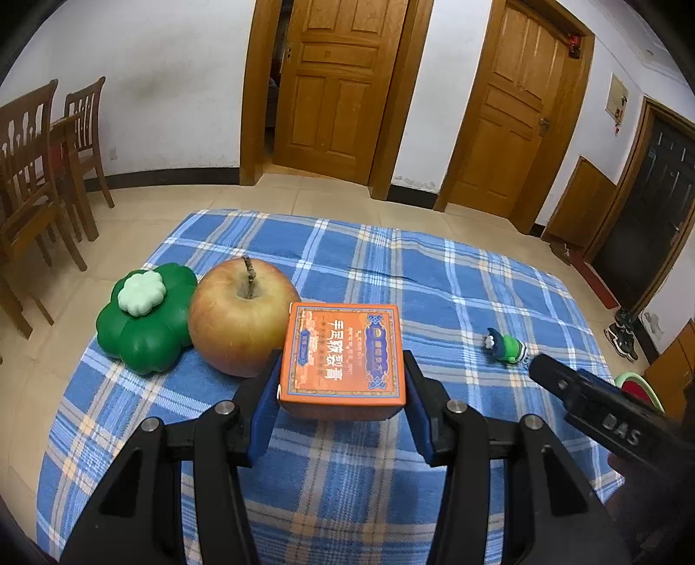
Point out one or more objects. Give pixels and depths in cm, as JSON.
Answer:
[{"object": "orange box", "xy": [343, 354], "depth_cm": 10.0}, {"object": "apple", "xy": [241, 315], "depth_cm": 12.6}, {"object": "blue plaid cloth", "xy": [435, 283], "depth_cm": 25.4}]

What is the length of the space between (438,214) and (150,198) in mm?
1978

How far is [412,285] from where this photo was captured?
9.66 inches

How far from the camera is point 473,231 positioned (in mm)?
1662

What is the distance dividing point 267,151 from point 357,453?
7.359 ft

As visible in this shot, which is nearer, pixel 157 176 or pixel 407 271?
pixel 407 271

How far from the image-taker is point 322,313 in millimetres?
110

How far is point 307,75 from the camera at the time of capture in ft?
4.63

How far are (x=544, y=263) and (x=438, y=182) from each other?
39.96 inches

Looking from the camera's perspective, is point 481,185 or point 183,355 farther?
point 481,185

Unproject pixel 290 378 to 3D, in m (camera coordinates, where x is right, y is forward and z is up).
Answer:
(-0.020, 0.094, -0.034)

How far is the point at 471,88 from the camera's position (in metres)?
1.16

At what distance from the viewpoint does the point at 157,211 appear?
1.26 metres

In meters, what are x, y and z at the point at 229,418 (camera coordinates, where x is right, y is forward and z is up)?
(-0.035, 0.069, -0.040)

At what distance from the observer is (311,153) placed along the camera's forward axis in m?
1.79

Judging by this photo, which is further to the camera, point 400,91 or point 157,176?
point 157,176

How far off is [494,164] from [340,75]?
4.333ft

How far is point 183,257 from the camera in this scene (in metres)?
0.23
